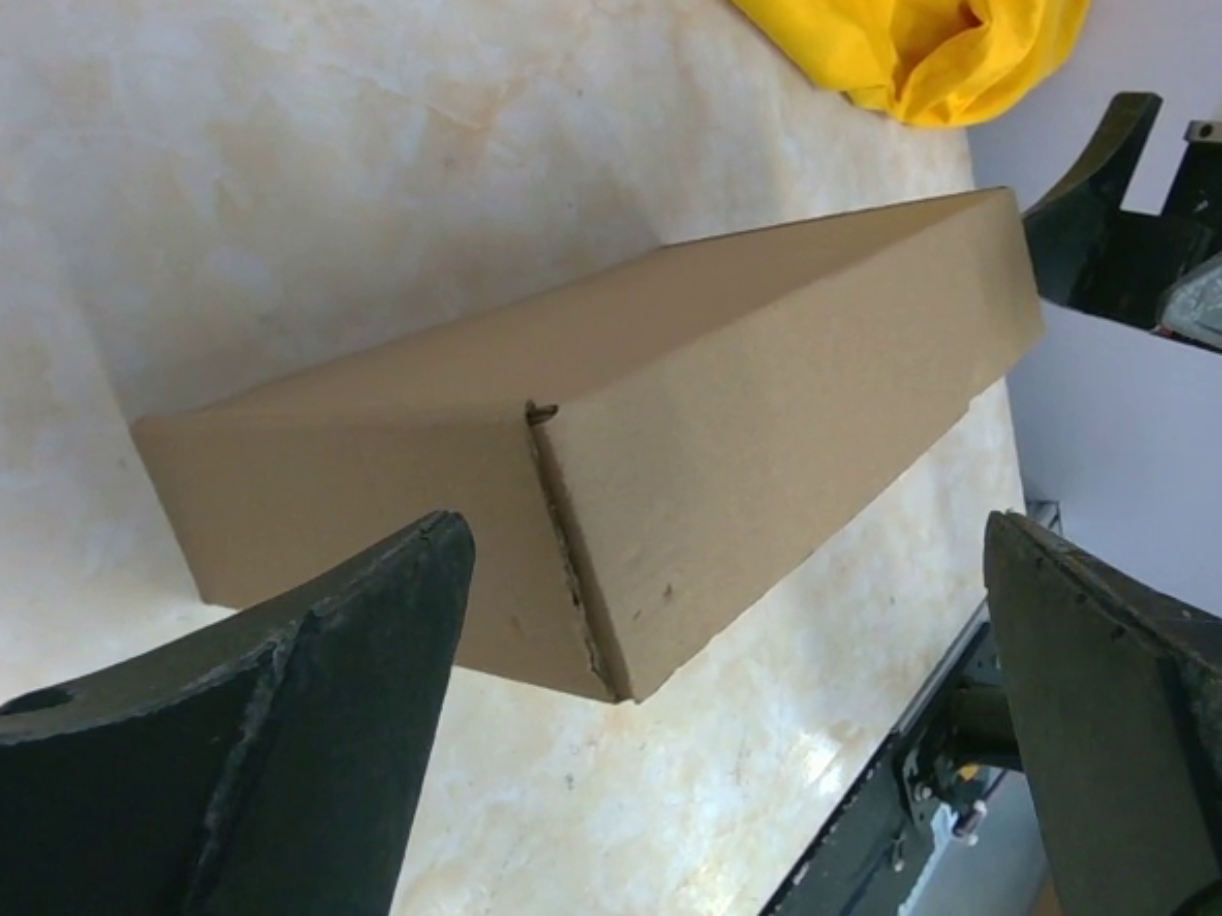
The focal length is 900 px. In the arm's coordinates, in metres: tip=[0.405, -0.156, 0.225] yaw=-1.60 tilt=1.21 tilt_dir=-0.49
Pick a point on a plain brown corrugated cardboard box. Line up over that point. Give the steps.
Plain brown corrugated cardboard box: pixel (656, 420)
Going straight down, the gripper lands at: (622, 535)
Error right in the picture ≈ 0.009 m
Error up in the picture ≈ 0.022 m
Picture right, in the arm's axes = (cos(yaw), sin(yaw)) = (cos(-1.60), sin(-1.60)) = (-0.029, -1.000)
Picture up, in the arm's axes = (-sin(yaw), cos(yaw)) = (1.000, -0.029)
Move = error right * picture right + error up * picture up = 0.009 * (-0.029, -1.000) + 0.022 * (1.000, -0.029) = (0.022, -0.010) m
Goal = tip + move = (0.405, -0.156) + (0.022, -0.010) = (0.427, -0.166) m
Distance to move = sqrt(0.022^2 + (-0.010)^2) = 0.024 m
Already lined up (within 0.02 m)? 0.024 >= 0.02, so no
